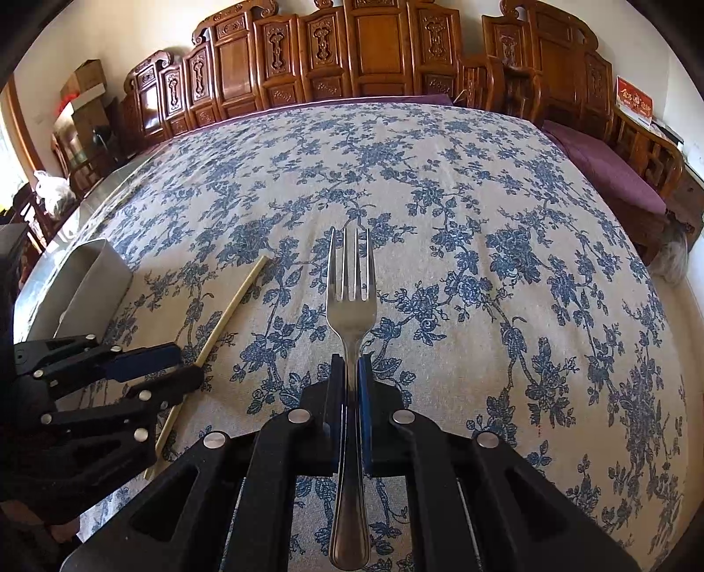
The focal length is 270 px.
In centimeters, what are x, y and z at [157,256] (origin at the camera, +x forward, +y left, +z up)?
(24.1, 21.2, 4.4)

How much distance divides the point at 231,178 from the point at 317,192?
5.62 inches

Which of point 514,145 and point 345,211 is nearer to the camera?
point 345,211

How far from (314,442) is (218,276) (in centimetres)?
17.9

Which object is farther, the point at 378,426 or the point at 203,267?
the point at 203,267

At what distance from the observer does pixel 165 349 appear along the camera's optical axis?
0.492 feet

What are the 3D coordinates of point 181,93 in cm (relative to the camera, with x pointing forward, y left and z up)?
(97.4, 95.4, 115.0)

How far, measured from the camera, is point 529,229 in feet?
0.663

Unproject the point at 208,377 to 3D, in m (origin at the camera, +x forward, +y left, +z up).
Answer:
(0.154, 0.093, -0.053)

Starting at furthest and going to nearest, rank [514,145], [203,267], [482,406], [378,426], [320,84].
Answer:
[320,84]
[514,145]
[203,267]
[482,406]
[378,426]

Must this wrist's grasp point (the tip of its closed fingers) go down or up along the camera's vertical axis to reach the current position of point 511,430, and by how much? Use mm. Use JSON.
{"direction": "down", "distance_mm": 36}

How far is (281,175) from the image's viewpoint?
289 millimetres

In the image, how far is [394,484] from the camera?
11.0cm

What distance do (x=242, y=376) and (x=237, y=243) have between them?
12.7cm

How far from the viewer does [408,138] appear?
1.089 feet

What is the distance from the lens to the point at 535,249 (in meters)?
0.188

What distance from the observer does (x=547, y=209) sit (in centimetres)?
21.8

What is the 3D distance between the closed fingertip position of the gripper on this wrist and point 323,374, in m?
0.028

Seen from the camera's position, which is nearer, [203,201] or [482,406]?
[482,406]

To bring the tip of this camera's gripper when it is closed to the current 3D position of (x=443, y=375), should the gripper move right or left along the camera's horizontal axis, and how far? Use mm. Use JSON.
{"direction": "right", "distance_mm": 51}

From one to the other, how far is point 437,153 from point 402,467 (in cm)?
34.1

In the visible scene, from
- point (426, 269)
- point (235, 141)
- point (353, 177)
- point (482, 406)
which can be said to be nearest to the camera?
point (482, 406)

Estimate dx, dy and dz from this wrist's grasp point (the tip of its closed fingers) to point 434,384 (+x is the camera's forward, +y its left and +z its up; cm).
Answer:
(0.9, -4.5, -1.2)

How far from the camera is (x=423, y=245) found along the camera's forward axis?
0.201 metres

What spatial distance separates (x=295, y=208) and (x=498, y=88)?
0.586 meters

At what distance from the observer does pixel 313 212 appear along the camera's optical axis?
24.1cm

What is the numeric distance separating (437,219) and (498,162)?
0.169 metres
